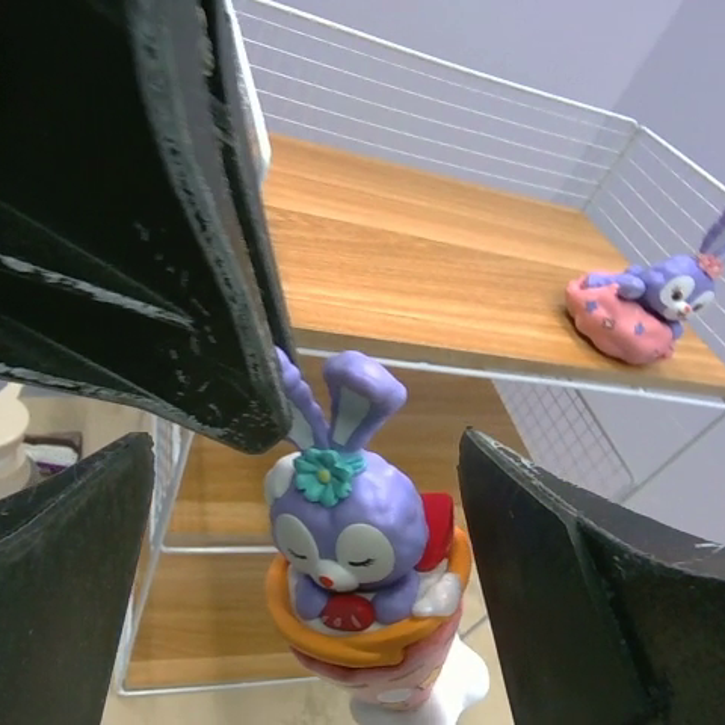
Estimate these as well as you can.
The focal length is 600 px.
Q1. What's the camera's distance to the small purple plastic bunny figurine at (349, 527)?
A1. About 4.9 inches

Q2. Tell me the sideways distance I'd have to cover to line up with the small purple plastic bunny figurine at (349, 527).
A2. Right by 0.4 inches

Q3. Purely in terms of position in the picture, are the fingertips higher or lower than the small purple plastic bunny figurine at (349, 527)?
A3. Higher

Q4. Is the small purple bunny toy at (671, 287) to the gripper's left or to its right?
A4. Right

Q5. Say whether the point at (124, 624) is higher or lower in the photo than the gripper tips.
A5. Lower

